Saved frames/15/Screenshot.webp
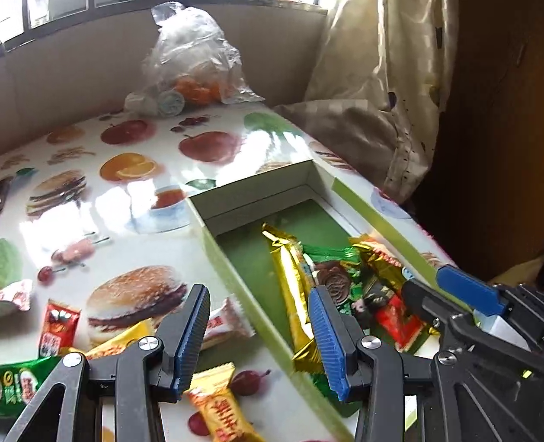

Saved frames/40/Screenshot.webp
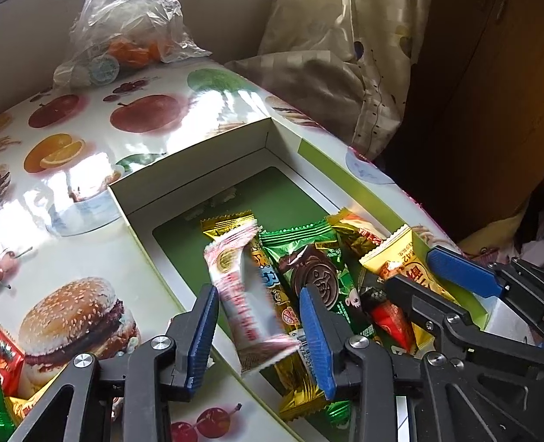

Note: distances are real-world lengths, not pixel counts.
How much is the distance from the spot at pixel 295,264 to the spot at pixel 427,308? Roughly 8.1 centimeters in a straight line.
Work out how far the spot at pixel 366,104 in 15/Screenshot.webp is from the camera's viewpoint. Its depth is about 57.0 centimeters.
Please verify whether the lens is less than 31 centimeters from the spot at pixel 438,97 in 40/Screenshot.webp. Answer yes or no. No.
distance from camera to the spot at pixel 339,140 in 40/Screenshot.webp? Estimated at 27.7 centimeters.
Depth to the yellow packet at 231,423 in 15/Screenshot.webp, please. That's 12.1 centimeters.
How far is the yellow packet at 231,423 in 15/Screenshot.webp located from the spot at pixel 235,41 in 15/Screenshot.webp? Best guess: 65.0 centimeters.
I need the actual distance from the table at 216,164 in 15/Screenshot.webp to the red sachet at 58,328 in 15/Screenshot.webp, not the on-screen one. Around 25.2 centimeters.
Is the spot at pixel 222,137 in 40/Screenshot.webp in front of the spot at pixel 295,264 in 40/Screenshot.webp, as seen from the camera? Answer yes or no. No.
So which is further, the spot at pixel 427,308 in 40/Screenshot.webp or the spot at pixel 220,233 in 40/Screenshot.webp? The spot at pixel 220,233 in 40/Screenshot.webp, it's more distant.
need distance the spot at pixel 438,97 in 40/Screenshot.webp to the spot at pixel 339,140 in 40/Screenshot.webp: I'd say 60.4 centimeters.
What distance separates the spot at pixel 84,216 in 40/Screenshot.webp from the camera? Depth: 16.9 centimeters.
